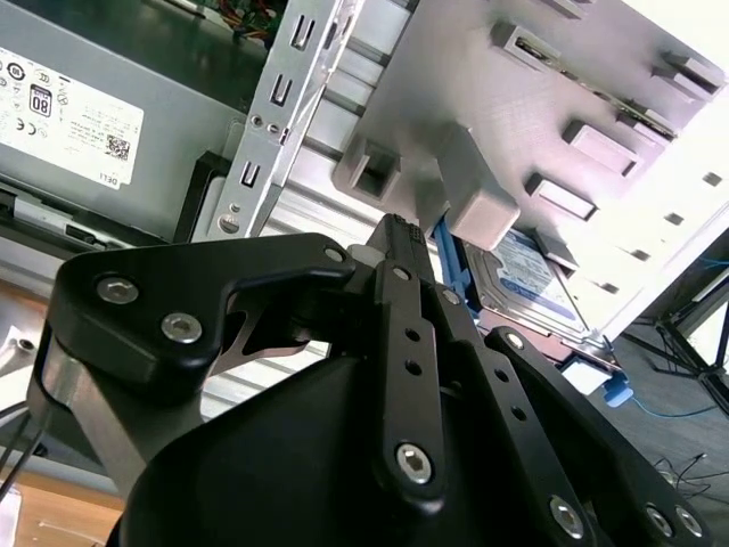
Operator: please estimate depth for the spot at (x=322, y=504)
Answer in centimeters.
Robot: 6.1 cm
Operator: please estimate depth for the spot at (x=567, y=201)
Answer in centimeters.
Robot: 35.7 cm
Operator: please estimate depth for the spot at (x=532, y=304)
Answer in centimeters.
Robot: 27.0 cm
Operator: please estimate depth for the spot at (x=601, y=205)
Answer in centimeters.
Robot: 36.4 cm
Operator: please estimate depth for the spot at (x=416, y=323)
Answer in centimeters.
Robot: 9.9 cm
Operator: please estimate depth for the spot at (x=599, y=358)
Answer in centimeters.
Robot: 26.1 cm
